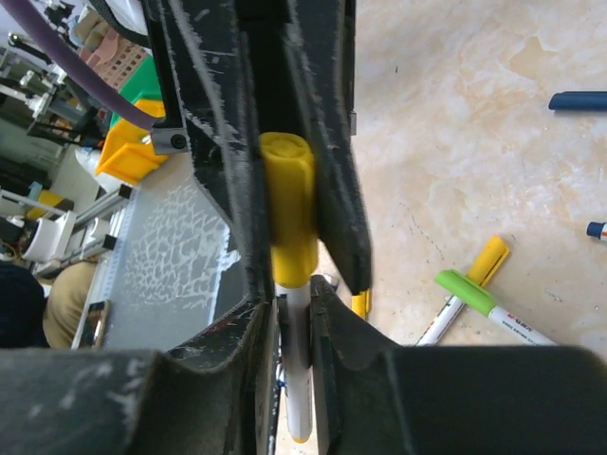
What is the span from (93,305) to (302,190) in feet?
2.460

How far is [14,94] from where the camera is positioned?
283.0 cm

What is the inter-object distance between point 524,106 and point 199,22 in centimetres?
27.9

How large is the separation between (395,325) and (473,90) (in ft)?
0.690

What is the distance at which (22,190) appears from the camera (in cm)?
384.8

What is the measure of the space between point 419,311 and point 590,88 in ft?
0.642

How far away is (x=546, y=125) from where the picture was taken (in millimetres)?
264

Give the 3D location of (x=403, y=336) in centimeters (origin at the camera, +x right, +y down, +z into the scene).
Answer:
(7.7, 8.1, 28.3)

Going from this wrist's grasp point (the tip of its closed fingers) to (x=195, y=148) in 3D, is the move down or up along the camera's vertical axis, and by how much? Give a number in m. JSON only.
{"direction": "up", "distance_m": 0.049}

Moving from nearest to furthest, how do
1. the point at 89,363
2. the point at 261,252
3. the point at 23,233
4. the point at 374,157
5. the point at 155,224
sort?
the point at 89,363, the point at 261,252, the point at 374,157, the point at 155,224, the point at 23,233

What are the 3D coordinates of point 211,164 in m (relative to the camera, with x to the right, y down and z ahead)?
(-0.032, -0.023, 0.130)

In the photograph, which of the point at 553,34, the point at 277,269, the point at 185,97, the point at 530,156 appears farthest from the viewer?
the point at 553,34

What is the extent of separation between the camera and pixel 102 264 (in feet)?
2.550

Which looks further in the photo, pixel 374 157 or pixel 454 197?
pixel 374 157

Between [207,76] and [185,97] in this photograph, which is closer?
[207,76]

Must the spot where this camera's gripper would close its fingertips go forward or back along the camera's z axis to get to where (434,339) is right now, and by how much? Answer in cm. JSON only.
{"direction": "forward", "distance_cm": 11.0}

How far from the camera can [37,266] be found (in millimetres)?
954

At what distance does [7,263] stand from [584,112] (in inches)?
46.31

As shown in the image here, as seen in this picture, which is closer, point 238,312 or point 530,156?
point 238,312

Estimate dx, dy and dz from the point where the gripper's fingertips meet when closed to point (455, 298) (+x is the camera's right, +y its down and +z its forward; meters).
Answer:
(0.109, 0.027, 0.107)

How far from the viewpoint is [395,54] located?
40.0cm

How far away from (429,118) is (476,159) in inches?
2.70

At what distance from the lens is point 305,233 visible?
9.2 cm

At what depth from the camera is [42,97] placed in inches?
114.42

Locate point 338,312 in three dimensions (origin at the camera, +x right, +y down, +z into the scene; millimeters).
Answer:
(10, 22, 102)

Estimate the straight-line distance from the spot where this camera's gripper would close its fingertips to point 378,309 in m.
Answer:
0.176

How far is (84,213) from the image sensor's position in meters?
0.943
